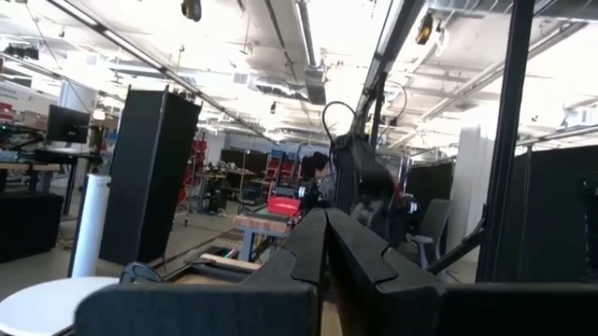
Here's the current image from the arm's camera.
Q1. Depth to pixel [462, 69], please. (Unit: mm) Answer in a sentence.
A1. Looking through the camera, pixel [462, 69] is about 3941 mm away.

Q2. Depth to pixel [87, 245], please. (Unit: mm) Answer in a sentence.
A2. Looking through the camera, pixel [87, 245] is about 2170 mm away.

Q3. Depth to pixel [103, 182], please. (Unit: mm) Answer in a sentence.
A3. Looking through the camera, pixel [103, 182] is about 2230 mm away.

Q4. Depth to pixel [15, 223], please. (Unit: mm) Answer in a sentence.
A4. Looking through the camera, pixel [15, 223] is about 2614 mm away.

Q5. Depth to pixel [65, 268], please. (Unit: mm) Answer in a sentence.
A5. Looking through the camera, pixel [65, 268] is about 2583 mm away.

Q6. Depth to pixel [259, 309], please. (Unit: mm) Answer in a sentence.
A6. Looking through the camera, pixel [259, 309] is about 35 mm away.

